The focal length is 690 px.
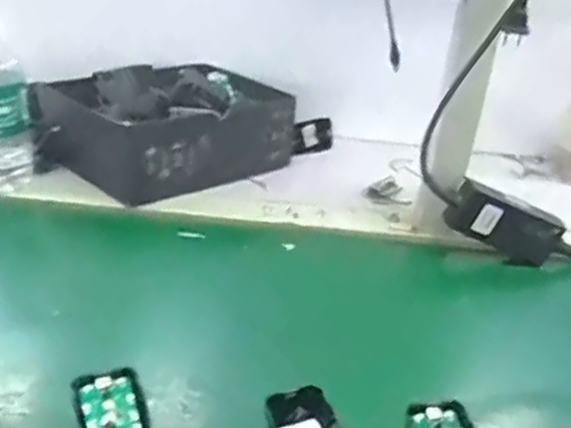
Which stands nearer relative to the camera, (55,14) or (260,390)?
(260,390)

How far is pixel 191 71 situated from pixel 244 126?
16.8cm

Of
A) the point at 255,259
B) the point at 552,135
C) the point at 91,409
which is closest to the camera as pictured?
the point at 91,409

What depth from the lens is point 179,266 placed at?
71.6 cm

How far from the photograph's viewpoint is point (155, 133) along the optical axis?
72.3cm

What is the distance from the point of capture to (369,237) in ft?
2.271

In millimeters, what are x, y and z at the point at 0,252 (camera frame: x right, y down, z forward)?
(-300, 40, 723)

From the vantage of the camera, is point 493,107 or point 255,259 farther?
point 493,107

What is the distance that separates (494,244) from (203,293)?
1.010ft

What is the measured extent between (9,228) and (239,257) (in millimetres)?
246

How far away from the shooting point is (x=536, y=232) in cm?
70.0

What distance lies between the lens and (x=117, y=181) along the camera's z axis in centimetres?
73.8

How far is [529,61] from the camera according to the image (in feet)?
2.909

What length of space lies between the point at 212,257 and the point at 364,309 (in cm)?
16.6

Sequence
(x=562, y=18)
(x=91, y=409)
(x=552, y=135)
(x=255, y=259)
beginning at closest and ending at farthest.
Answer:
(x=91, y=409) → (x=255, y=259) → (x=562, y=18) → (x=552, y=135)

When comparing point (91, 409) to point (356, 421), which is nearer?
point (91, 409)

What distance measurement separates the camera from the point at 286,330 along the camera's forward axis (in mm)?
732

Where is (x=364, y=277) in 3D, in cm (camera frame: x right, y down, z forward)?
(8.0, 6.5, 70.5)

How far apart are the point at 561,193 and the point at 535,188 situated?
0.037 metres

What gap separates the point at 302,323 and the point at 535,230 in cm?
25.7

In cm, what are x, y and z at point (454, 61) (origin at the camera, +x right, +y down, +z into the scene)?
(17.3, -15.7, 70.8)

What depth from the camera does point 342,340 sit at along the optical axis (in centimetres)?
73.3

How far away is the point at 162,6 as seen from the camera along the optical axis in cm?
131.8
